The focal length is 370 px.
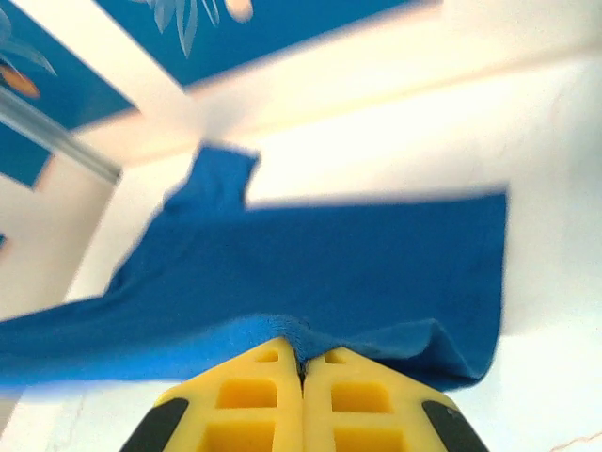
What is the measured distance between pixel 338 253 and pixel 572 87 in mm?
326

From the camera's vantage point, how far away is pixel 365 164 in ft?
1.69

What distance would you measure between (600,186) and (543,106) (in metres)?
0.12

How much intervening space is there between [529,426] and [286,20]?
497mm

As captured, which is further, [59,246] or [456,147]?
[59,246]

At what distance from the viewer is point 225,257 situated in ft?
1.82

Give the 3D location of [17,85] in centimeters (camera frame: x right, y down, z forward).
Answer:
(-53.0, -26.5, 68.8)

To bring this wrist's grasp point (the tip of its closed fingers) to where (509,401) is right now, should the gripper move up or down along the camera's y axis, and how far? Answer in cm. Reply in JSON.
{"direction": "down", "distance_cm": 11.8}

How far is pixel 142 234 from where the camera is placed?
0.69 m

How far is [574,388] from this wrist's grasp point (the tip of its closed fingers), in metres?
0.32

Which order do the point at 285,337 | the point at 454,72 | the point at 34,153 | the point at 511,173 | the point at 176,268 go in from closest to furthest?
the point at 285,337 → the point at 511,173 → the point at 454,72 → the point at 176,268 → the point at 34,153

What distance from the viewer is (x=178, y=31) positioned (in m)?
0.51

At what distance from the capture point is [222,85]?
1.920 ft

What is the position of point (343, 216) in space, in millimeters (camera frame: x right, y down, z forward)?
(59, -13, 491)

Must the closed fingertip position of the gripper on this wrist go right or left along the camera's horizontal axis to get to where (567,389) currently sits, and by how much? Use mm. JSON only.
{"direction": "right", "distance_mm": 219}

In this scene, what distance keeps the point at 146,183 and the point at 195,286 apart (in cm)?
36.0

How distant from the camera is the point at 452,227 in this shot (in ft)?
1.34

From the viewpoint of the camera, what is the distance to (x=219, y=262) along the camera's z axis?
21.78 inches

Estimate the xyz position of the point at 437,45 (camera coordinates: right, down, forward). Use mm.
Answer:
(171, -222, 452)

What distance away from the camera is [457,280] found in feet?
1.24

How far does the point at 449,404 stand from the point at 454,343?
318 mm

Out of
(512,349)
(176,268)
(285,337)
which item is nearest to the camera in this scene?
(285,337)

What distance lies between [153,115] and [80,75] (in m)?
0.13

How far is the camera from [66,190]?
831 millimetres

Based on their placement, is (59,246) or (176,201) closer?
(176,201)

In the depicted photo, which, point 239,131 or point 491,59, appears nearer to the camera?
point 491,59

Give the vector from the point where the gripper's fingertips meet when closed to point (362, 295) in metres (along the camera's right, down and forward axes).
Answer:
(0.070, 0.044, 0.325)
